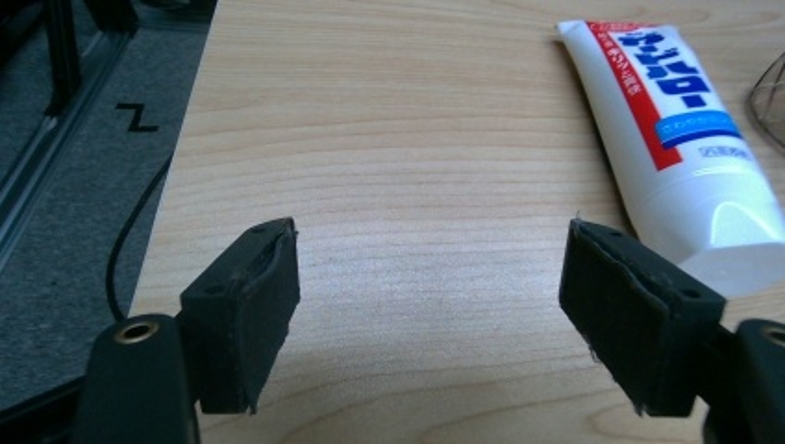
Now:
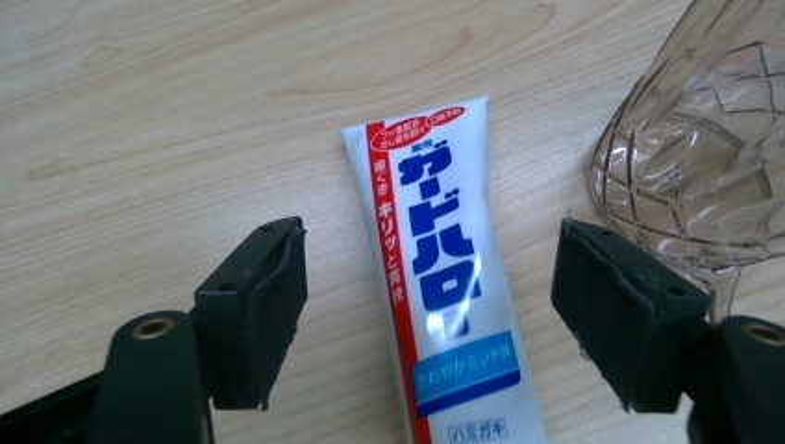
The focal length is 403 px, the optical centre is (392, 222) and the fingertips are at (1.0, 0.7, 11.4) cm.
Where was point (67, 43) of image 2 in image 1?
out of view
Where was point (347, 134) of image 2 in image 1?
[562, 25]
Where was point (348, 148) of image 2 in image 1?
[564, 33]
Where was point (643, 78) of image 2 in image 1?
out of view
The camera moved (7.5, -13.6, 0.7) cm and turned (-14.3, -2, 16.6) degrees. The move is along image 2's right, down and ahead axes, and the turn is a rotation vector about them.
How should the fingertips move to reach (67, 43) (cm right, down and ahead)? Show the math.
In image 1: out of view, so can't triangulate
Depth ~ 20.7 cm
Right of the camera ~ -16.9 cm
Down from the camera ~ -9.3 cm
From the fingertips = (right, down, depth) - fingertips = (-16.9, -9.3, 20.7) - (1.0, 0.7, 11.4) = (-17.9, -10.0, 9.3) cm
Between the fingers? no
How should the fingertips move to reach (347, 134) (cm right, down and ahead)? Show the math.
In image 1: (562, 25)
Lens distortion: small
Corrected for the turn = (562, 25) rotated by (14.3, 2, -16.6) degrees = (520, -179)
Disparity in y = -179 - 134 = -313 px
Pixels from centre = -179 - 222 = -401 px
Depth = (focal length * move down - pixels from centre * move ahead) / disparity = (403 * (-13.6) - (-401) * 0.7) / (-313) = (-5480.8 - (-280.7)) / (-313) = -5200.1 / (-313) = 16.6 cm
Right of the camera = (x - centre x) * depth / focal length = (347 - 392) * 16.6 / 403 = -1.9 cm
Down from the camera = (y - centre y) * depth / focal length = (134 - 222) * 16.6 / 403 = -3.6 cm
From the fingertips = (right, down, depth) - fingertips = (-1.9, -3.6, 16.6) - (1.0, 0.7, 11.4) = (-2.9, -4.3, 5.2) cm
Between the fingers? no
